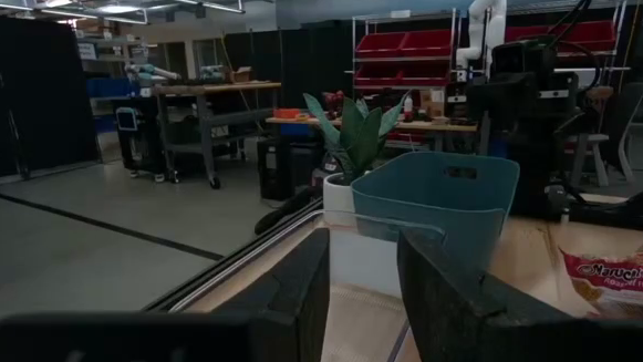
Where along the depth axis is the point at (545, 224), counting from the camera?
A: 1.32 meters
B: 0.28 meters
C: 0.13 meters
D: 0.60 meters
D
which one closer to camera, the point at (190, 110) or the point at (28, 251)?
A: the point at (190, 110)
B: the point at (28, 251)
B
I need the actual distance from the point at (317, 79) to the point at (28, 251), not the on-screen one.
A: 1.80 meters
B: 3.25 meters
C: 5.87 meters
B
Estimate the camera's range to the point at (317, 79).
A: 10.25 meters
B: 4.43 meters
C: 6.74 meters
B
